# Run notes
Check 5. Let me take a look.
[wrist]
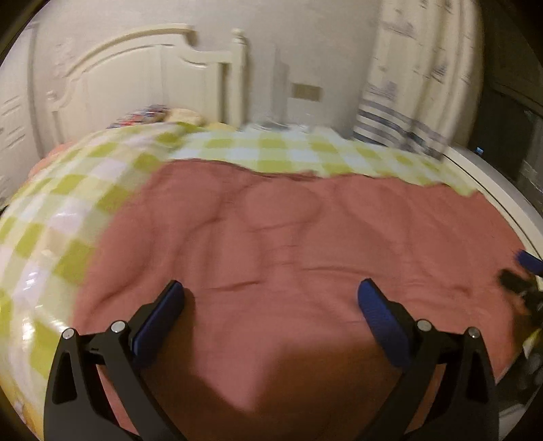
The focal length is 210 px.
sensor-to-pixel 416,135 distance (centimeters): 64.3
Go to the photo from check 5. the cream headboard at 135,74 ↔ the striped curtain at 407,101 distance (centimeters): 141.8
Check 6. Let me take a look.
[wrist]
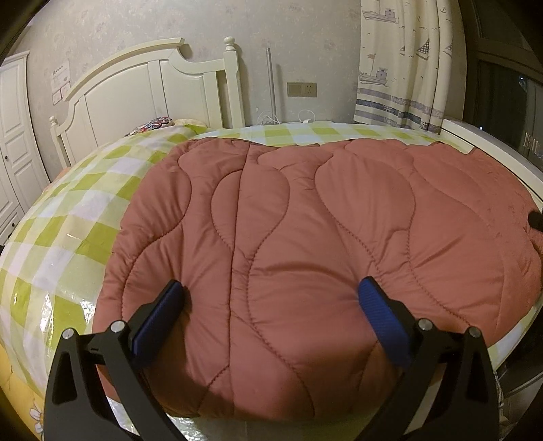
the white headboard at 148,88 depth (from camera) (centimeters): 89.9
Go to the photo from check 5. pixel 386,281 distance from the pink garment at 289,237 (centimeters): 7.3
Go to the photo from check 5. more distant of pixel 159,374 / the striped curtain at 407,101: striped curtain at 407,101
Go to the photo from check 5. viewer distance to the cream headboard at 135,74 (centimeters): 79.9
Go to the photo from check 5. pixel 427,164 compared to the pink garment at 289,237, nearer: pink garment at 289,237
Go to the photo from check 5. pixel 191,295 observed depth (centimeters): 10.6
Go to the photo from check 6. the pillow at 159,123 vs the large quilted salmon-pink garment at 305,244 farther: pillow
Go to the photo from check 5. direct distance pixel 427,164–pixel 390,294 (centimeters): 56.7
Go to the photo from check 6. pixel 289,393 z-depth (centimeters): 6.7
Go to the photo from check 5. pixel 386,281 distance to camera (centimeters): 11.7
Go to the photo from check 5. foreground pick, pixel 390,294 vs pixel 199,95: pixel 390,294
